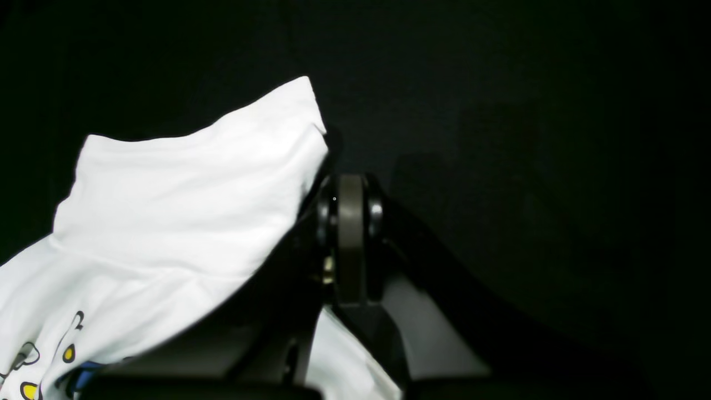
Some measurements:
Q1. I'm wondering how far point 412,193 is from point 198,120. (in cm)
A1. 17.5cm.

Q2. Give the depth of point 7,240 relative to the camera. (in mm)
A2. 254mm.

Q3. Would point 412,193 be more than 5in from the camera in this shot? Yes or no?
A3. Yes.

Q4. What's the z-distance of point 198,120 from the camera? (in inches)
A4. 9.4in.

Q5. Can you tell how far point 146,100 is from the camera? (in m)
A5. 0.250m.

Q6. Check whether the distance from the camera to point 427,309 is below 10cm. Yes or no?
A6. Yes.

